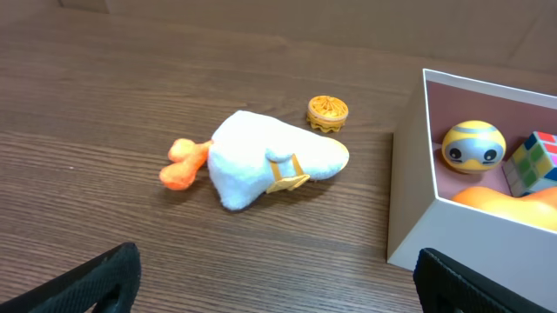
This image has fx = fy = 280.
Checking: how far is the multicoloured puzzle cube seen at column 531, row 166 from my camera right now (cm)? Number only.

29.2

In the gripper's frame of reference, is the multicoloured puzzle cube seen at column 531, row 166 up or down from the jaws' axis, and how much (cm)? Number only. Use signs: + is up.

-6.5

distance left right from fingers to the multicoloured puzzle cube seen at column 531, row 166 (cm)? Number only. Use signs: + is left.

-26.3

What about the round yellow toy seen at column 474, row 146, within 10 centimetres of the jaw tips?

nope

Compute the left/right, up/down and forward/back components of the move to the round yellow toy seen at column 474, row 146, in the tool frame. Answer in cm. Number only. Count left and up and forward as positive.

(-20.3, -4.6, 19.7)

